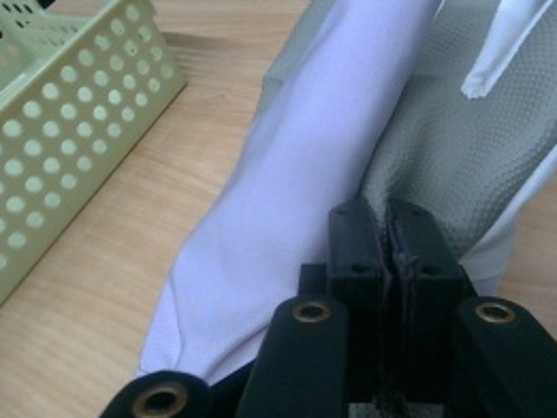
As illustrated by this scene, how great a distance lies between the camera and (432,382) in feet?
0.25

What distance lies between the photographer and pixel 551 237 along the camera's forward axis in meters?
0.20

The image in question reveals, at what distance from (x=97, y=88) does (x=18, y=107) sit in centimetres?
5.0

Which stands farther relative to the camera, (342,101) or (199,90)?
(199,90)

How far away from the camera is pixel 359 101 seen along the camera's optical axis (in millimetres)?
105

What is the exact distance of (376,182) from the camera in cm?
11.5

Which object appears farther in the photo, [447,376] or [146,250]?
[146,250]

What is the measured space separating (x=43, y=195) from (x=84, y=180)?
1.08 inches

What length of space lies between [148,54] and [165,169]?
0.08 metres

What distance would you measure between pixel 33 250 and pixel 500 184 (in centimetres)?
27.6

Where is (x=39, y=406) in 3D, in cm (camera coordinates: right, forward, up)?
(-11.7, 23.9, -9.7)

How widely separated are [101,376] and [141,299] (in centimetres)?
4.2

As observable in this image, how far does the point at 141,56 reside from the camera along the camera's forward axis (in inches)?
12.65

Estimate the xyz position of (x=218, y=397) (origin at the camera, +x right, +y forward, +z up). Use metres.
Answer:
(-0.008, 0.063, -0.025)

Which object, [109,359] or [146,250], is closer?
[109,359]

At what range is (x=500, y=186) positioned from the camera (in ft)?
0.33

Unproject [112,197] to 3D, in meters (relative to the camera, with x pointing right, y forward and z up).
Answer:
(-0.107, 0.314, 0.007)

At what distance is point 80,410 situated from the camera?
9.08 inches

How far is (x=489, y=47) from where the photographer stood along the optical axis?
0.12 m

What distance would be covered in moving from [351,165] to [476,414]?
0.199ft

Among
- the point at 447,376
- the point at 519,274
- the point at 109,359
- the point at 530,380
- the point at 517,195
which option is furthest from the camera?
the point at 109,359

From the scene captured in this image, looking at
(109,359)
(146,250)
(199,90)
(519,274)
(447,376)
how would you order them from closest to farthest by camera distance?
(447,376) → (519,274) → (109,359) → (146,250) → (199,90)

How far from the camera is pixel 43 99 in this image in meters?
0.27
